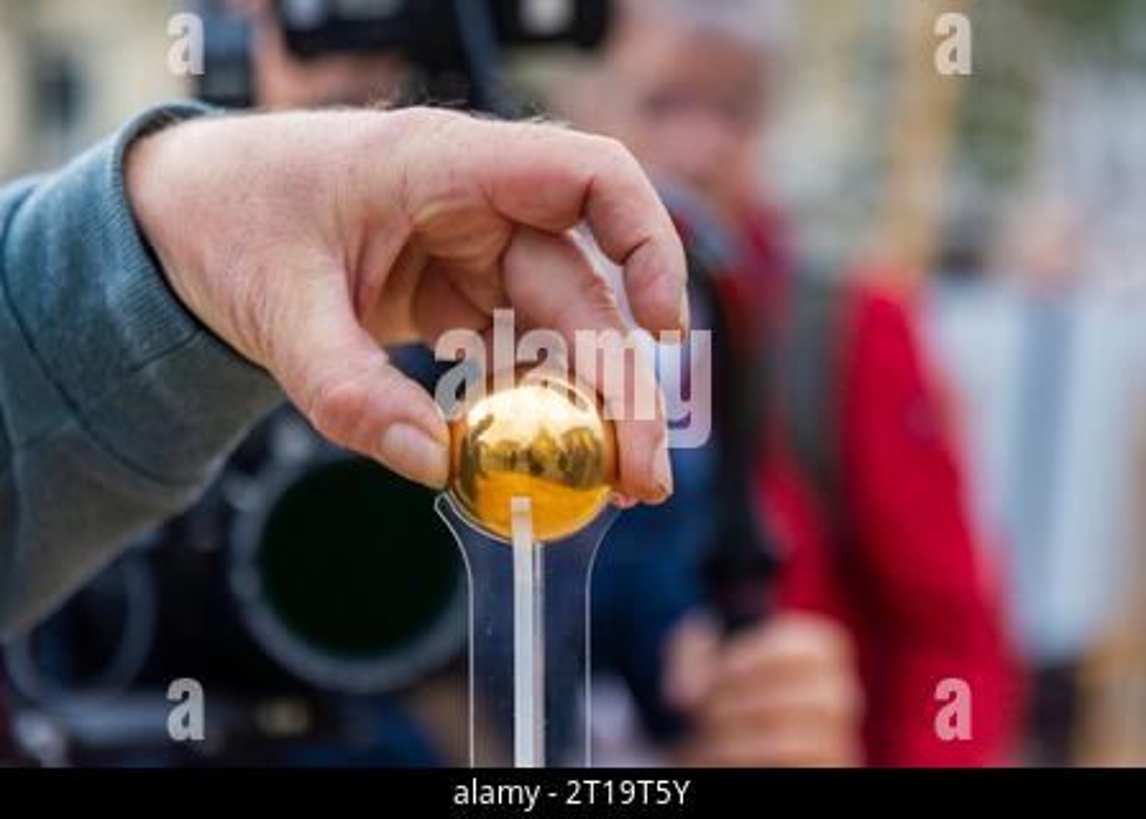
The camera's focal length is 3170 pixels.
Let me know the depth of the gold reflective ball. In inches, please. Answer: 29.2
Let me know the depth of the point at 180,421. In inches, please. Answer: 35.1
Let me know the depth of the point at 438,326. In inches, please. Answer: 32.7
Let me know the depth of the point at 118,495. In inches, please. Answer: 36.2
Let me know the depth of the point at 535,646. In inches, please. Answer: 30.6
